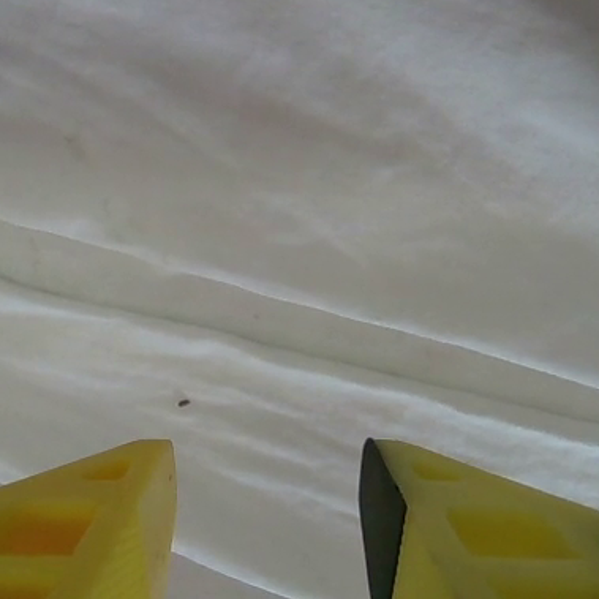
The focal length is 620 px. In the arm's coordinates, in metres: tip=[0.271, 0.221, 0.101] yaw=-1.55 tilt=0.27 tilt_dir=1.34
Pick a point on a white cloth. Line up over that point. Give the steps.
White cloth: at (334, 157)
Going straight down, the gripper lands at: (353, 253)
Gap right in the image: about -0.006 m
Gap up in the image: about 0.027 m
Image right, in the arm's axes = (cos(yaw), sin(yaw)) = (cos(-1.55), sin(-1.55)) = (0.021, -1.000)
Image up, in the arm's axes = (-sin(yaw), cos(yaw)) = (1.000, 0.021)
Move = gap right * image right + gap up * image up = -0.006 * (0.021, -1.000) + 0.027 * (1.000, 0.021) = (0.027, 0.007) m
Goal = tip + move = (0.271, 0.221) + (0.027, 0.007) = (0.298, 0.228) m
Length of the move = sqrt(0.027^2 + 0.007^2) = 0.028 m
Lined up before moving (within 0.02 m)? 0.028 >= 0.02, so no
